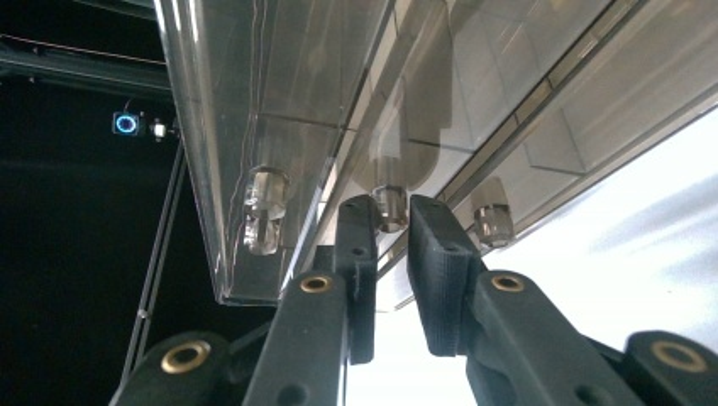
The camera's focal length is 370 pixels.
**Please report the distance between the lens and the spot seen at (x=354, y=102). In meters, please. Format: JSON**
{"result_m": 0.072}

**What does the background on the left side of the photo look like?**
The background on the left side is very dark, almost black.

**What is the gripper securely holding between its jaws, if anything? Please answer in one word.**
Nothing

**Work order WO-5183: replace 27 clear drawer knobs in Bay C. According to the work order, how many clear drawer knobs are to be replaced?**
27 knobs

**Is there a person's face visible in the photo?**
No, there is no person's face visible in the photo.

